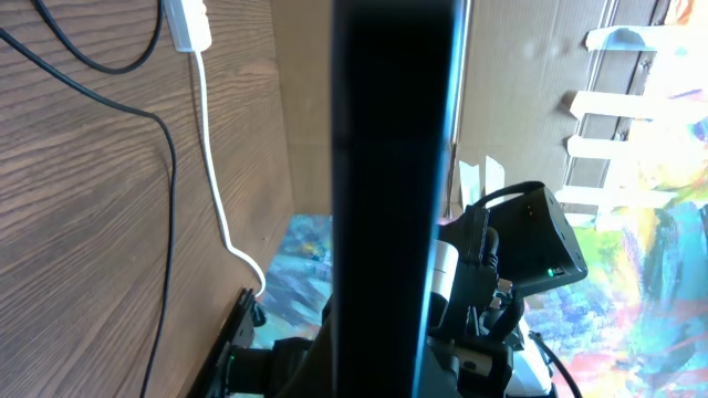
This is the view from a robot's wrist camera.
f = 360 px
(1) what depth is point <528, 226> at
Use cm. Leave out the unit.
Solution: 22.5
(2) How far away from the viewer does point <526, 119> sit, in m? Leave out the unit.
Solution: 0.874
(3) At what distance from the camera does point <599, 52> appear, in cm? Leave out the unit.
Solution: 79.6
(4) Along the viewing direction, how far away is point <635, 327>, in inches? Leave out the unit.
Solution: 46.0
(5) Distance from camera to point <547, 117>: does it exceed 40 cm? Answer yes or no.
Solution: yes
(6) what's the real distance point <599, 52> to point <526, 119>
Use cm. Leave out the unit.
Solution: 20.2
